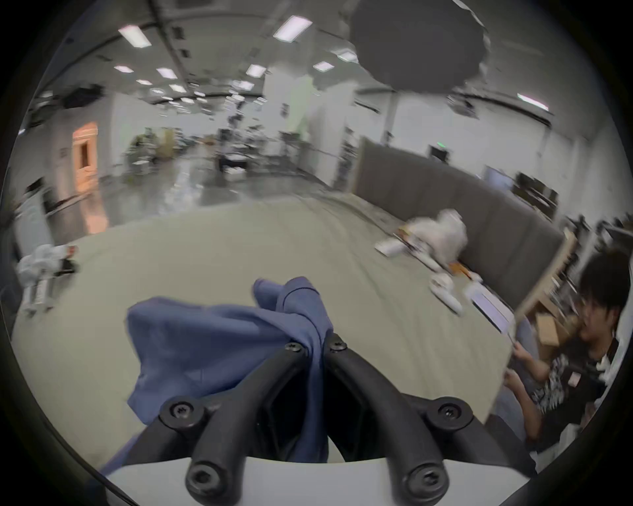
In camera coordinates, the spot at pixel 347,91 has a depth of 1.98 meters.
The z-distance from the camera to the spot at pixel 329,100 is 2.44 meters.
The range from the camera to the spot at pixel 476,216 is 0.53 meters.
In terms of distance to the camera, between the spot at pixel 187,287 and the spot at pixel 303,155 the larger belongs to the spot at pixel 303,155.
